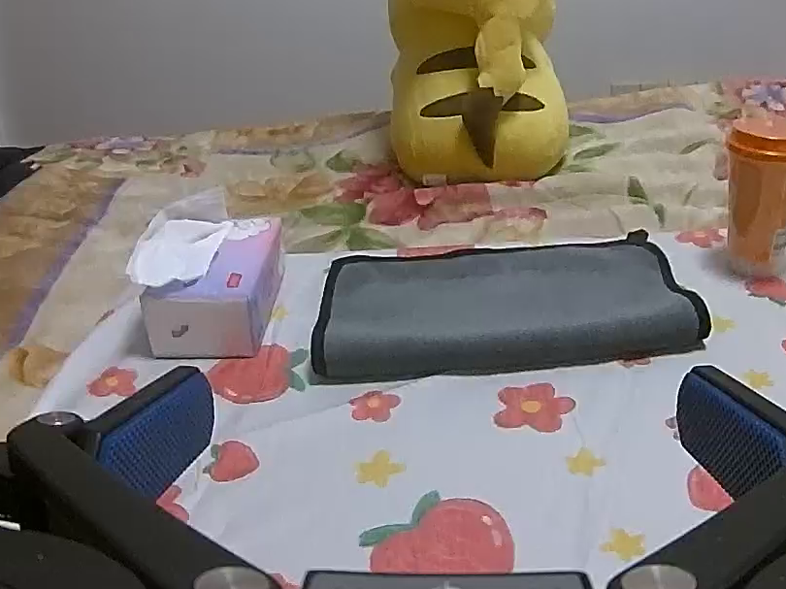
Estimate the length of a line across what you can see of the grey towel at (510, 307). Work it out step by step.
Physical size ≈ 30.0 cm
Edge pixels: (315, 323), (695, 292)
Size in the image = √((695 − 315)² + (323 − 292)²) = 381 px
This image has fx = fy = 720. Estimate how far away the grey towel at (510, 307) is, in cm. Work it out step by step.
Distance = focal length × physical size ÷ size in the image = 720 × 30.0 ÷ 381 = 56.7 cm
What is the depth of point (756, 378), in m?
0.48
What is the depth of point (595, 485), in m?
0.40
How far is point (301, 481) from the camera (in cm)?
40.5
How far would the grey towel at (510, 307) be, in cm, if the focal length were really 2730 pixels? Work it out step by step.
Distance = focal length × physical size ÷ size in the image = 2730 × 30.0 ÷ 381 = 215.0 cm
